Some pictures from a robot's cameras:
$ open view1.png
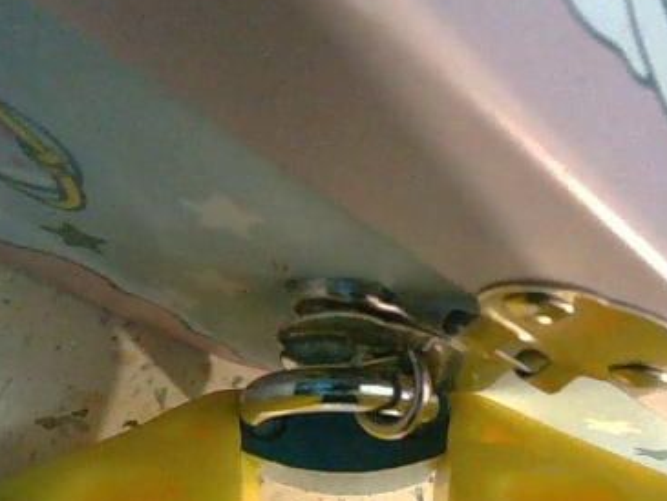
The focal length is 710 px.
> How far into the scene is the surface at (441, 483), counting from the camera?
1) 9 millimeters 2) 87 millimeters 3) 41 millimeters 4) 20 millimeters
2
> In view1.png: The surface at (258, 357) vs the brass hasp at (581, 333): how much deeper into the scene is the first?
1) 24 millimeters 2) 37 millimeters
2
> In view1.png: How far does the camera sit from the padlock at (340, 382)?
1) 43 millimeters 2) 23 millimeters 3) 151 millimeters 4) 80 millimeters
4
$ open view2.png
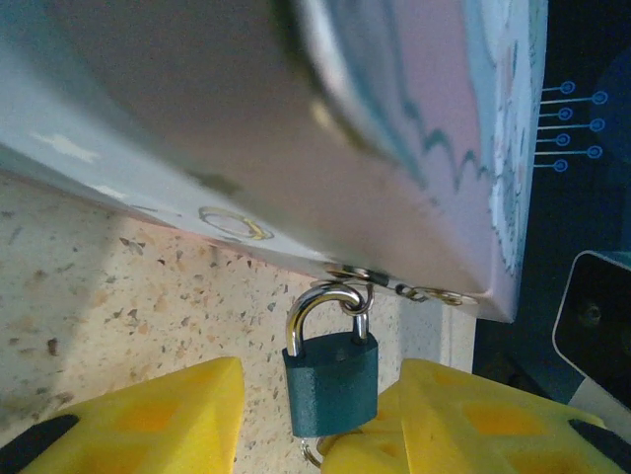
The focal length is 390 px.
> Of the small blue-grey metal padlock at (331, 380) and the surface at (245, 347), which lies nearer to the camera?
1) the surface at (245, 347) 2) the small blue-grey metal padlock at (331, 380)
2
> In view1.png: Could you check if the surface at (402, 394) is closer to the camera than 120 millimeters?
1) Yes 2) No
1
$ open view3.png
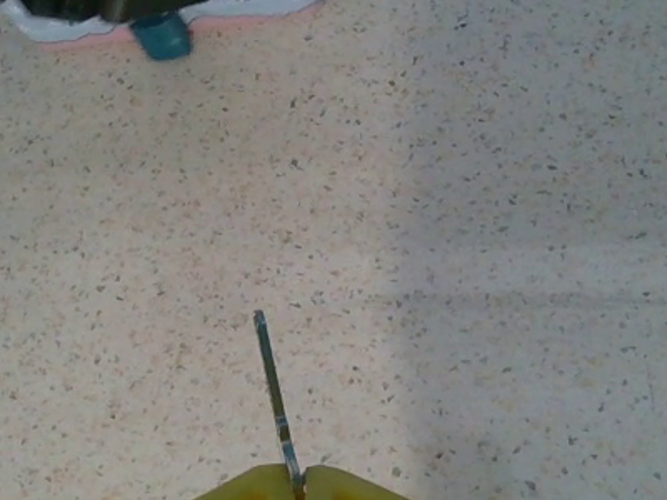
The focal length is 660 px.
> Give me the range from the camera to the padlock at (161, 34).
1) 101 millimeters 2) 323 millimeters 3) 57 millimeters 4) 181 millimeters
2
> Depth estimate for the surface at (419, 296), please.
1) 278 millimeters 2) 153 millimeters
1
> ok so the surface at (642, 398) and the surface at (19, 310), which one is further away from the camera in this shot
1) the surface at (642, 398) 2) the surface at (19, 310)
2
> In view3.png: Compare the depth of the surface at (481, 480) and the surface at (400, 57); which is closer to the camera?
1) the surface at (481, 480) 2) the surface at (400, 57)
1
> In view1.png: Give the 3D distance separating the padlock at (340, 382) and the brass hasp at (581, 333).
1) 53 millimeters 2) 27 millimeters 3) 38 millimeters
2
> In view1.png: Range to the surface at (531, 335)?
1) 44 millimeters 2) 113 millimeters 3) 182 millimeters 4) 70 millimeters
4
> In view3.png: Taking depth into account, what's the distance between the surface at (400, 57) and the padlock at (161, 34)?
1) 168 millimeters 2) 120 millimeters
2
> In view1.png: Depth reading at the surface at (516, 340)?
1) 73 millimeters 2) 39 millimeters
1
